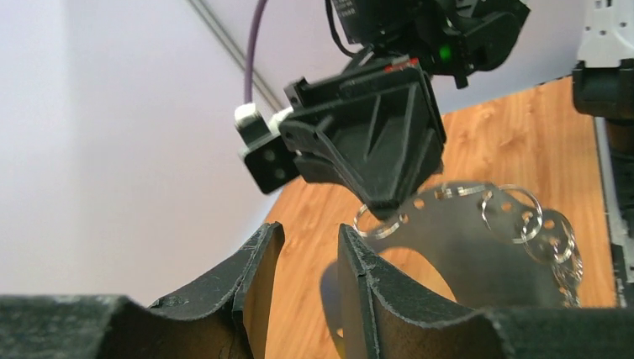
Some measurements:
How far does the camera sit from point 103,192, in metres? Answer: 0.701 metres
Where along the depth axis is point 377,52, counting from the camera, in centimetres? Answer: 27.8 centimetres
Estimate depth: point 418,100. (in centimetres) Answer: 19.8 centimetres
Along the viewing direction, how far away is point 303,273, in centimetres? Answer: 69.8 centimetres
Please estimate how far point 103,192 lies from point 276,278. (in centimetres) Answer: 38.1 centimetres
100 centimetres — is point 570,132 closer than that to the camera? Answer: Yes
